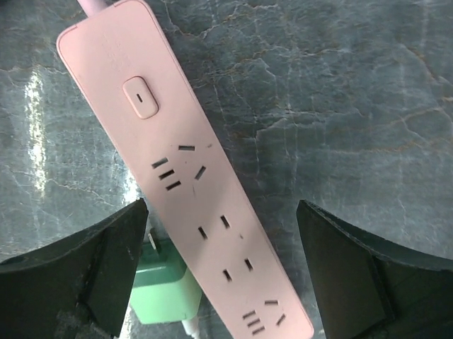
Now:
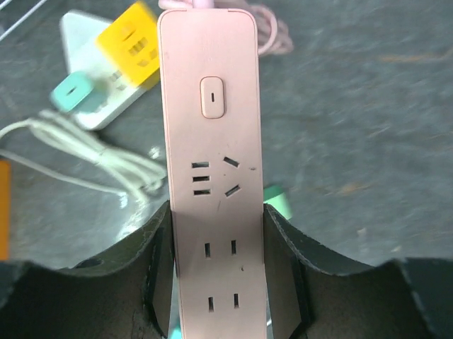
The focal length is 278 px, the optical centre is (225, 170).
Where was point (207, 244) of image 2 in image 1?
moved
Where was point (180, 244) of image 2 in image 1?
moved
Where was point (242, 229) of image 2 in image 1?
moved
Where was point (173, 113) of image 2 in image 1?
moved
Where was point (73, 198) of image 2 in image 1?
out of view
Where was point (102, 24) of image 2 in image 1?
out of view
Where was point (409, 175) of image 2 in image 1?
[348, 209]
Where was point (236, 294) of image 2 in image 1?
moved
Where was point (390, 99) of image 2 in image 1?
[293, 49]
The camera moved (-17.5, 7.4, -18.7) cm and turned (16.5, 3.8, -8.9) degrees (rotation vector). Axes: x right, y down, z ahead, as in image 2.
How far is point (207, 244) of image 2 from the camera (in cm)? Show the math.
Same point in image 1: it moved, so can't triangulate
Estimated depth ≈ 13.0 cm
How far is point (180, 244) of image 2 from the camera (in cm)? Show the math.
Same point in image 1: it moved, so can't triangulate
Estimated depth ≈ 12.7 cm
